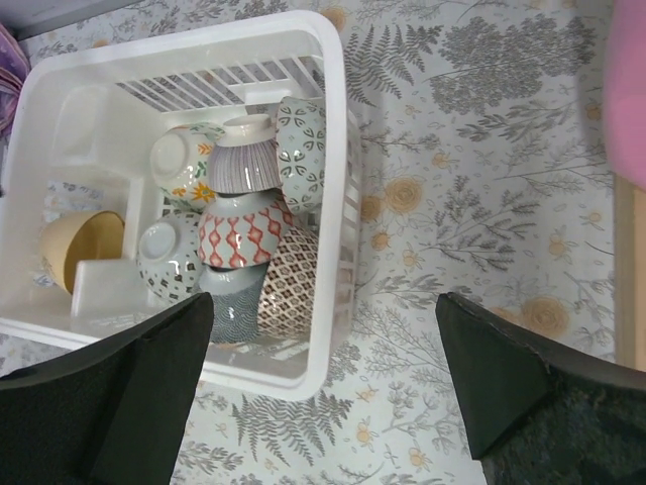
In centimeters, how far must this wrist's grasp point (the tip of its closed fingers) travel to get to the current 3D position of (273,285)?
19.7

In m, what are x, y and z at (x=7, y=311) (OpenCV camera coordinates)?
(-0.372, 0.075, 0.455)

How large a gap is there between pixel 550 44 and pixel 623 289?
0.245m

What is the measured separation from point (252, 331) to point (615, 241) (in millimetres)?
341

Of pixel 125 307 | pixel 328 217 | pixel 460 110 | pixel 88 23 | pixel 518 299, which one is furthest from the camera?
pixel 88 23

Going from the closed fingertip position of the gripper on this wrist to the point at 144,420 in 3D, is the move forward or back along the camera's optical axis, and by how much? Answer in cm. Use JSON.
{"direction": "back", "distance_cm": 5.5}

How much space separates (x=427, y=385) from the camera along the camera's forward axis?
403 mm

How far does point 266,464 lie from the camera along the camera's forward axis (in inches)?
18.20

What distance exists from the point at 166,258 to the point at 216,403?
0.648ft

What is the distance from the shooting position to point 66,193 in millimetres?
643

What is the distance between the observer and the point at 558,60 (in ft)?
1.255

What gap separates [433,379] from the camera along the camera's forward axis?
1.317ft

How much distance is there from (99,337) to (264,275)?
171 millimetres

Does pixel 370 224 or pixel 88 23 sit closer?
pixel 370 224

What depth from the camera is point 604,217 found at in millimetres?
357

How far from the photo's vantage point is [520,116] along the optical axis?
0.392 meters

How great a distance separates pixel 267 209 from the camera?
0.389 m

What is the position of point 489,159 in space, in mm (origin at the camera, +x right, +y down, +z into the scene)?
(165, -90, 400)

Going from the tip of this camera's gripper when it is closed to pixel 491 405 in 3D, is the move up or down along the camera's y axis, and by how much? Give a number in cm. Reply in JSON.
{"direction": "down", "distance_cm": 2.3}

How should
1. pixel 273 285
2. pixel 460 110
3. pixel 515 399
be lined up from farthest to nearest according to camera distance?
pixel 460 110 → pixel 273 285 → pixel 515 399

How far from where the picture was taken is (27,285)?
478 mm

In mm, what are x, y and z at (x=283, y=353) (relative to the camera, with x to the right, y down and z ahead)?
(-40, 97, 363)

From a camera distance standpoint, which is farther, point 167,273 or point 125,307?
point 125,307

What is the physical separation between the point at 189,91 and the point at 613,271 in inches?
19.00

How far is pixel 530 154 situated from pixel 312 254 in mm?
236

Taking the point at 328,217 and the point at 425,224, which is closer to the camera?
the point at 328,217

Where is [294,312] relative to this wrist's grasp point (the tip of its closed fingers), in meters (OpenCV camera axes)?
(-0.028, 0.039, 0.198)
